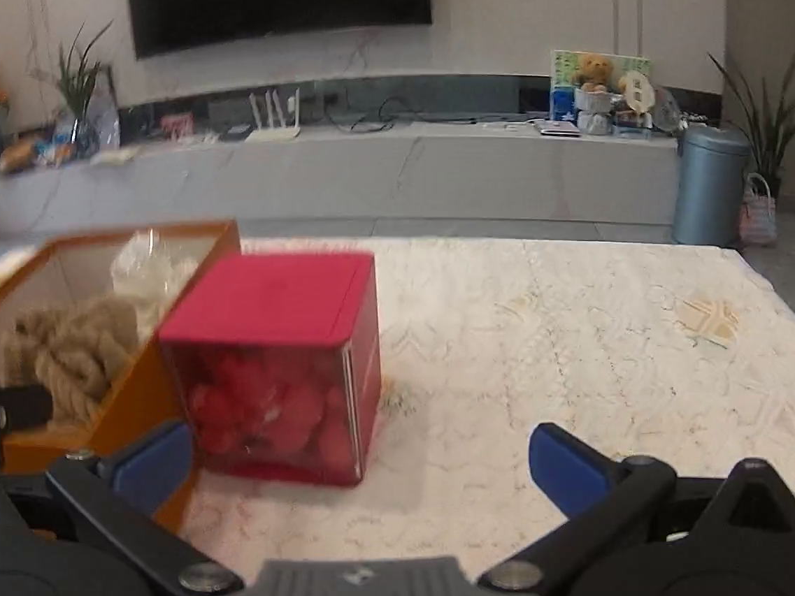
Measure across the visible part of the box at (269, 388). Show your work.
Real span: about 15.5 cm
Edge pixels: (268, 253), (270, 478)
Apparent span = sqrt((270 - 268)^2 + (478 - 253)^2) = 225 px
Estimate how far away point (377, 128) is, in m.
1.795
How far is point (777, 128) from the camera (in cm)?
142.0
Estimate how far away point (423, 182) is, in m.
1.760
